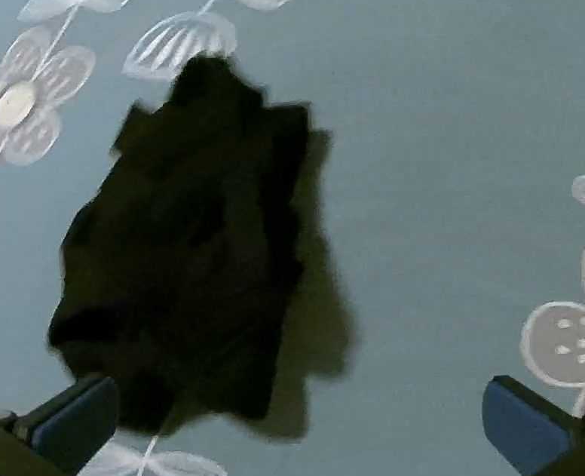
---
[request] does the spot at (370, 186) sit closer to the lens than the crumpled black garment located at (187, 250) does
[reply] No
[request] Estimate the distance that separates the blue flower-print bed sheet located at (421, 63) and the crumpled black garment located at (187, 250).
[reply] Approximately 28.1 centimetres
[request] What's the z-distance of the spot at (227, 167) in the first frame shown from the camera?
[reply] Approximately 38.5 centimetres
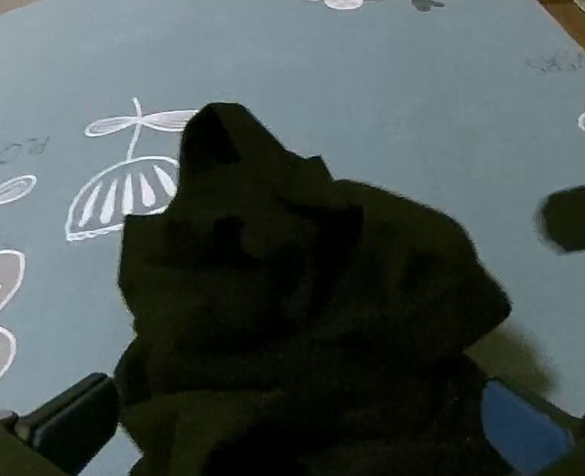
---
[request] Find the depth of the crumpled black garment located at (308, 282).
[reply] Approximately 26.8 centimetres
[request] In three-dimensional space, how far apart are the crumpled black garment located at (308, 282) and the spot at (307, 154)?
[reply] Approximately 20.7 centimetres
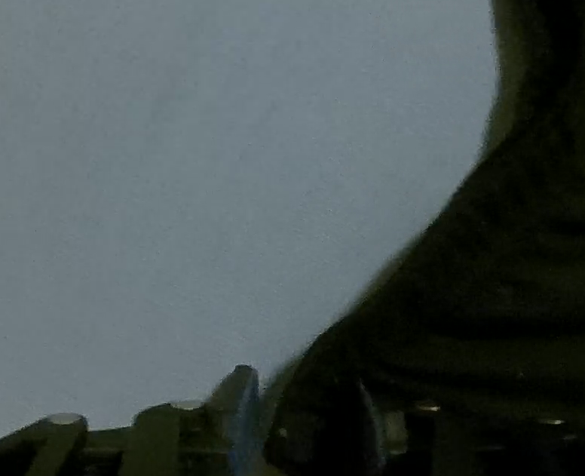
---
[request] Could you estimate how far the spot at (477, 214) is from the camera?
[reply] Approximately 16.7 centimetres
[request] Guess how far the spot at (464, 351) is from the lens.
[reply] Approximately 15.7 centimetres
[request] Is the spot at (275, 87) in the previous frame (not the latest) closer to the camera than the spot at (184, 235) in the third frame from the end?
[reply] No
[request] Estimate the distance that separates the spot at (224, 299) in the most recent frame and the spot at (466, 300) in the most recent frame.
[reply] Approximately 7.4 centimetres
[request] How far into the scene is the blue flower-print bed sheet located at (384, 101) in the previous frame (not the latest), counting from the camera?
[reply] Approximately 49.2 centimetres
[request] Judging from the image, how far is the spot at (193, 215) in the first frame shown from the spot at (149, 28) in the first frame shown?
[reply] Approximately 27.2 centimetres
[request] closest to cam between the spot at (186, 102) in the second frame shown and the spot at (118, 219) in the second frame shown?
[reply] The spot at (118, 219) in the second frame shown
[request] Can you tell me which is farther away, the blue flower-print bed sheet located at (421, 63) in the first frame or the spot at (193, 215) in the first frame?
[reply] The blue flower-print bed sheet located at (421, 63) in the first frame
